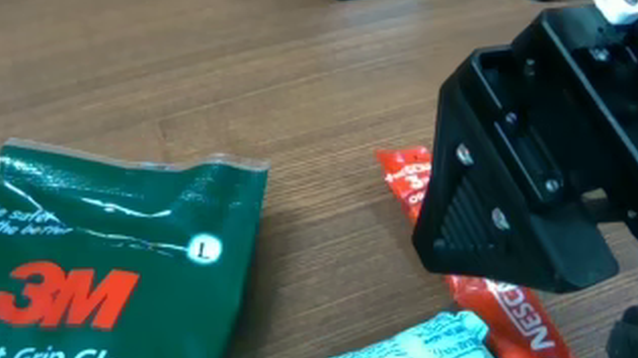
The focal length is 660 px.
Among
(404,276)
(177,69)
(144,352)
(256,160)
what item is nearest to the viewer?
(144,352)

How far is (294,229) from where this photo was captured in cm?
31.7

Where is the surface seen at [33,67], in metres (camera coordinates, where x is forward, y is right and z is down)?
(0.409, -0.185, -0.072)

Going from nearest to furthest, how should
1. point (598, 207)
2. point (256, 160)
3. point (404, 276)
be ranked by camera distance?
point (598, 207) < point (404, 276) < point (256, 160)

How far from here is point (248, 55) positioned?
42.3 cm

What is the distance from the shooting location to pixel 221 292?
0.860 feet

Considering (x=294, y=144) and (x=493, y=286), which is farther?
(x=294, y=144)

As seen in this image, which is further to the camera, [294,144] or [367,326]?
[294,144]

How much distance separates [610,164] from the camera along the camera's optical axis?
168 mm

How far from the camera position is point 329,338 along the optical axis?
275 mm

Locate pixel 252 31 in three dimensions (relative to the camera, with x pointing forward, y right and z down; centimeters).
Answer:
(44.4, -4.6, -10.2)

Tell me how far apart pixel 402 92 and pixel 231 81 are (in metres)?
0.104

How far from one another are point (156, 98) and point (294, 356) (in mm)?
190

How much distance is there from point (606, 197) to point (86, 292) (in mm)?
192

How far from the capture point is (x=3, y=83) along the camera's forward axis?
39.5 cm

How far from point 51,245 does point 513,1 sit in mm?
363

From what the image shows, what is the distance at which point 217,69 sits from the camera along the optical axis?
1.348 ft

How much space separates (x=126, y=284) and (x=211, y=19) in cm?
24.5

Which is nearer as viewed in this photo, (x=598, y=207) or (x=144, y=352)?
(x=598, y=207)

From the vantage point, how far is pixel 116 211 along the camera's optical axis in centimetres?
29.3

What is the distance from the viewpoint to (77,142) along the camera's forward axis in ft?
1.174

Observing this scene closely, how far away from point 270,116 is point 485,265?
19.7 cm

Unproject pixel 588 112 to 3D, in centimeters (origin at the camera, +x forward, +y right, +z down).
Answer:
(16.9, 6.7, -1.7)
